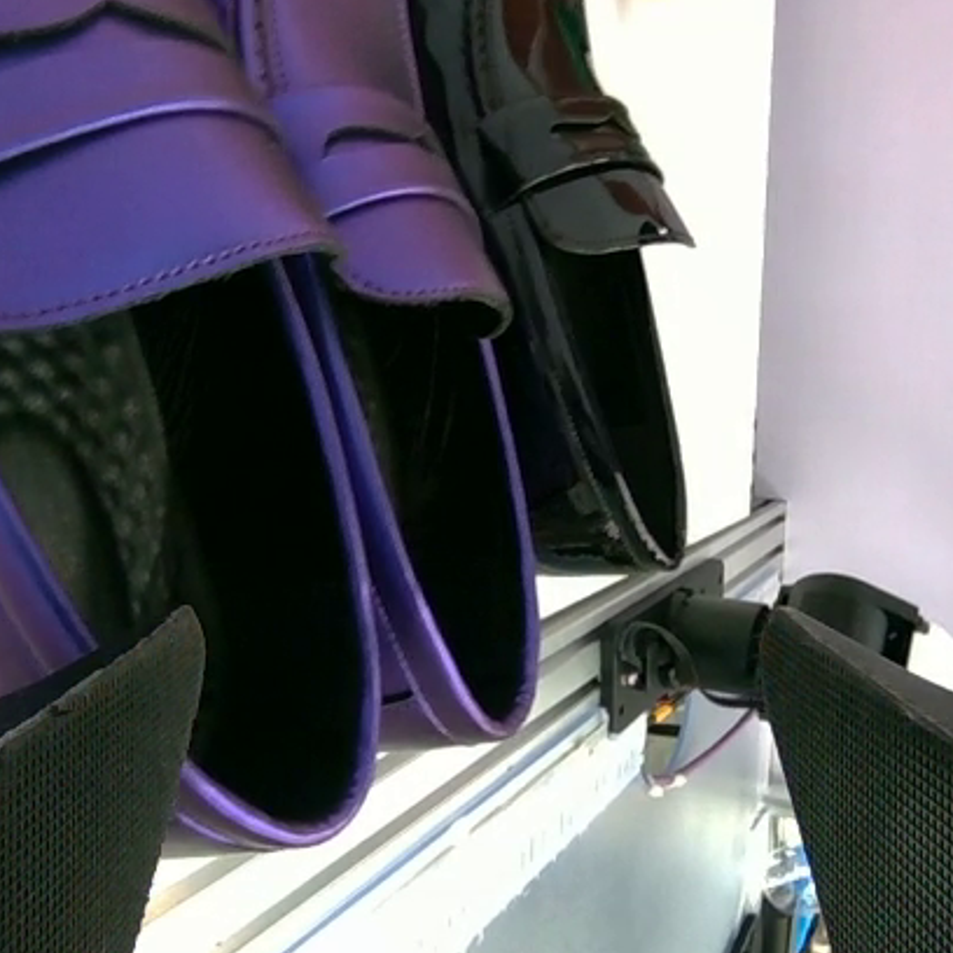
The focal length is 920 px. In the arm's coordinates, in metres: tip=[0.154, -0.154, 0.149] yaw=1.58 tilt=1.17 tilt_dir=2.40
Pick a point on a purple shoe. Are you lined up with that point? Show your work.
Purple shoe: pixel (26, 204)
Spot straight below the gripper: (82, 558)
Offset right in the image ≈ -0.035 m
Offset up in the image ≈ 0.066 m
Image right, in the arm's axes = (cos(yaw), sin(yaw)) = (cos(1.58), sin(1.58)) = (-0.009, 1.000)
Image up, in the arm's axes = (-sin(yaw), cos(yaw)) = (-1.000, -0.009)
Move = offset right × image right + offset up × image up = -0.035 × (-0.009, 1.000) + 0.066 × (-1.000, -0.009) = (-0.066, -0.036) m
Goal = tip + move = (0.154, -0.154) + (-0.066, -0.036) = (0.088, -0.190) m
Distance to move = √((-0.066)² + (-0.036)²) = 0.075 m
Lined up (within 0.02 m)? 0.075 ≥ 0.02, so no
